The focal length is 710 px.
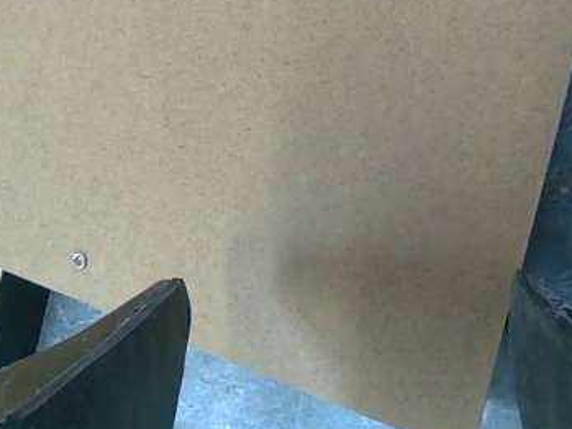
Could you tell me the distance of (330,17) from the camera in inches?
6.41

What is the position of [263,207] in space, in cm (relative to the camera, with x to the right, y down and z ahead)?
(-0.5, -0.2, 17.6)

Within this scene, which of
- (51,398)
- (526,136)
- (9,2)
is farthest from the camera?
(9,2)

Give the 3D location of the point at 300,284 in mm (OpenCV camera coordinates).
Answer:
(4, 17, 173)

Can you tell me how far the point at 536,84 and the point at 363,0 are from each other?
43 millimetres

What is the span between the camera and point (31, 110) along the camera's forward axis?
210 mm

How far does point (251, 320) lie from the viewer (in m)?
0.181

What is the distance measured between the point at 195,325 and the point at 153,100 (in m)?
0.060

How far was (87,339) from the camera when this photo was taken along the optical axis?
0.361 ft

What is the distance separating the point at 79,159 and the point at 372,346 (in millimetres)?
97

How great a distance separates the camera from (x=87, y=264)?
20.5 cm

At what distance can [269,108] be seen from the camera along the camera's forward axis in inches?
6.79

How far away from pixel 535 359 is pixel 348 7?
88 mm

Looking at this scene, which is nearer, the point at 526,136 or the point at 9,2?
the point at 526,136

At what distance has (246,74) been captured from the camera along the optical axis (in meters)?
0.175

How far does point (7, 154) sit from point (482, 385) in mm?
150

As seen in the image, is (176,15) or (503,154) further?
(176,15)

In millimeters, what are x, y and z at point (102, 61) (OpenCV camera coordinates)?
(-49, -41, 196)

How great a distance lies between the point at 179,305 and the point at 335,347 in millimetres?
46

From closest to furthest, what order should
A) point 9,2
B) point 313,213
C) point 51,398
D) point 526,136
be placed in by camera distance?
point 51,398 < point 526,136 < point 313,213 < point 9,2

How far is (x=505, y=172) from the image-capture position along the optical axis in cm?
14.7

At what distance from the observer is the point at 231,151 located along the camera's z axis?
178 millimetres
